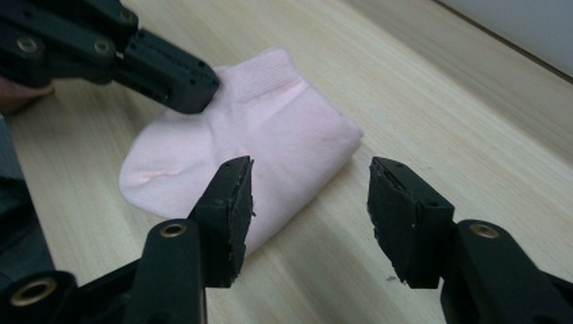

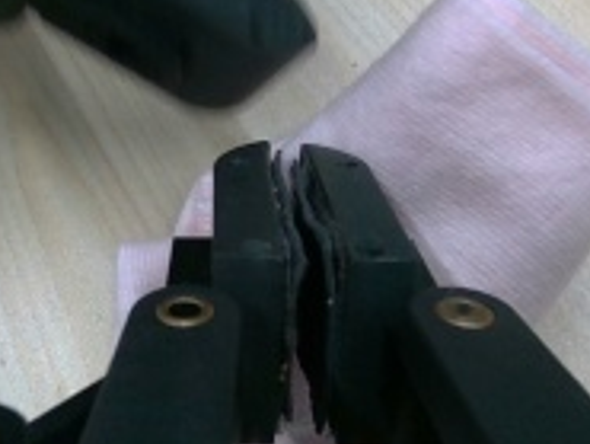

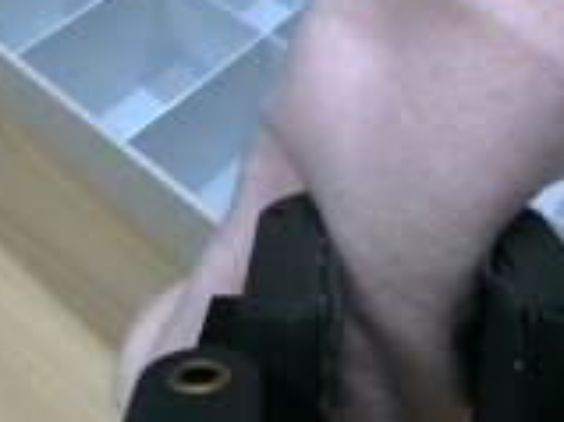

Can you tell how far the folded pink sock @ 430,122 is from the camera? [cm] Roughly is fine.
8

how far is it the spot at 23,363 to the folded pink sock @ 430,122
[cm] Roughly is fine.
23

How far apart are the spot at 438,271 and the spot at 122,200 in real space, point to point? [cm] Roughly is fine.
22

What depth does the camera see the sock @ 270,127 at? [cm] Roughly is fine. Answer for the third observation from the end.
13

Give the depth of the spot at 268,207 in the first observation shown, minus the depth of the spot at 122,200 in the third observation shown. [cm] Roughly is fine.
-17

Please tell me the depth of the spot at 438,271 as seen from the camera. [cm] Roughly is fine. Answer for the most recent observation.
9

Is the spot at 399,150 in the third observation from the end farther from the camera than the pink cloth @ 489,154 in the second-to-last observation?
yes

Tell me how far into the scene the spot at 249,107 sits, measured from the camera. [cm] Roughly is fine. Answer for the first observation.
14

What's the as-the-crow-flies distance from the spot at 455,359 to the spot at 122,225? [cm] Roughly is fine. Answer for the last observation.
23

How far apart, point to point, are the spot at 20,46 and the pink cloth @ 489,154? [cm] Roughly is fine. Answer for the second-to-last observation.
11

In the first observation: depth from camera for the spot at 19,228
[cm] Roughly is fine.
19

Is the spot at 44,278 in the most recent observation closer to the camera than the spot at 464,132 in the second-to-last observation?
no

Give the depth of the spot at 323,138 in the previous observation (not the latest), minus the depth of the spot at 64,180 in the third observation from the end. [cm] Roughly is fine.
-5

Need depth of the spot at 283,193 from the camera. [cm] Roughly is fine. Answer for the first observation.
12

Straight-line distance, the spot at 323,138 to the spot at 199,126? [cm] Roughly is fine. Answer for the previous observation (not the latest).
5

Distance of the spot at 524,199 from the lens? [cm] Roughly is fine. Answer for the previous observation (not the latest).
11

